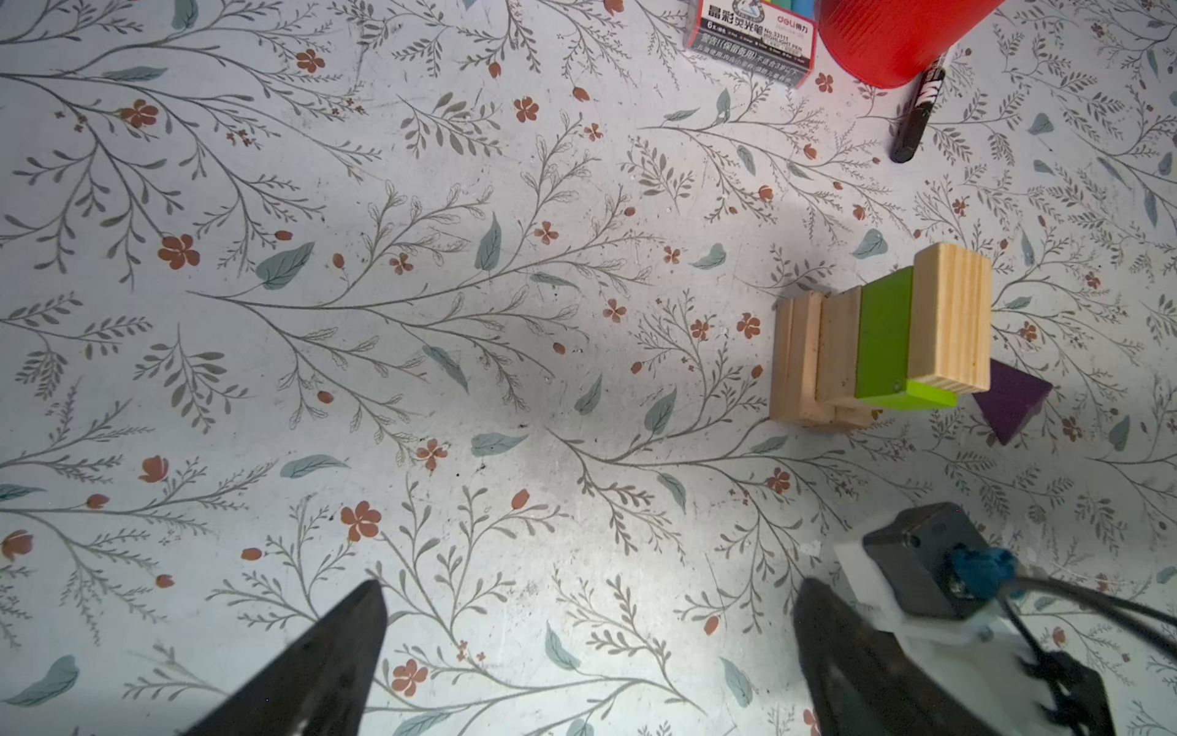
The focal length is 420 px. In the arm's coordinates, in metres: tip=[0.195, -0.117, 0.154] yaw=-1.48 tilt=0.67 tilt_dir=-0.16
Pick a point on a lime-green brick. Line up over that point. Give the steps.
Lime-green brick: at (884, 338)
Spot straight below the gripper: (535, 514)
Offset right in the image ≈ 0.166 m
Offset up in the image ≈ 0.084 m
Image right, in the arm's axes = (cos(yaw), sin(yaw)) = (cos(-1.48), sin(-1.48)) = (0.091, -0.996)
Image up, in the arm's axes = (-sin(yaw), cos(yaw)) = (0.996, 0.091)
Move = offset right × image right + offset up × image up = 0.166 × (0.091, -0.996) + 0.084 × (0.996, 0.091) = (0.099, -0.158) m
Goal = tip + move = (0.195, -0.117) + (0.099, -0.158) = (0.294, -0.275) m
Length of the move = √(0.099² + (-0.158)²) = 0.186 m
Lined up before moving (within 0.02 m)? 0.186 ≥ 0.02, so no
